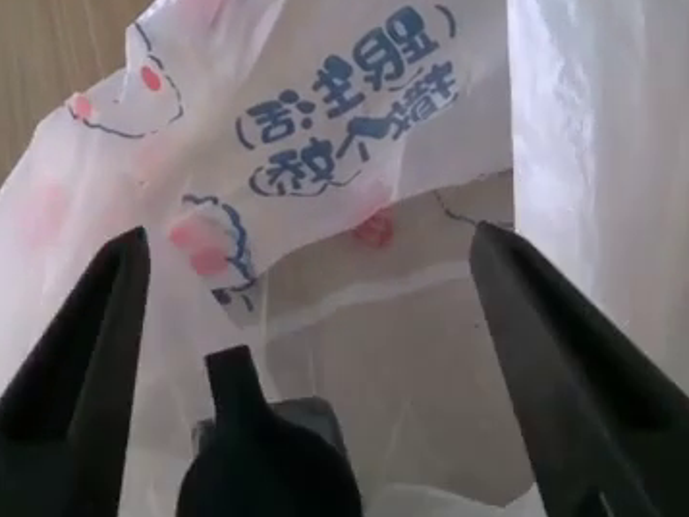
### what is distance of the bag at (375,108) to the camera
Around 28.6 centimeters.

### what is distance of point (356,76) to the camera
Around 28.6 centimeters.

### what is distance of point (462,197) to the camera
Around 27.6 centimeters.

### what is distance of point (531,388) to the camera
Around 10.1 centimeters.

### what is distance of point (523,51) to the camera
Around 16.8 centimeters.

